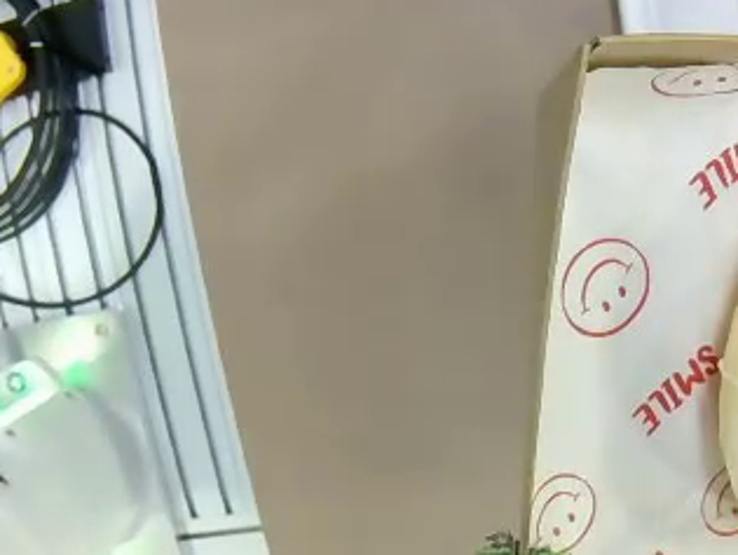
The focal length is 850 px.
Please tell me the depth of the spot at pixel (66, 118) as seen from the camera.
~59.3 centimetres.
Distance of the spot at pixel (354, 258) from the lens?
~45.9 centimetres.
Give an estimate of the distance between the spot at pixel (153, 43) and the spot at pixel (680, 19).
~36.3 centimetres.
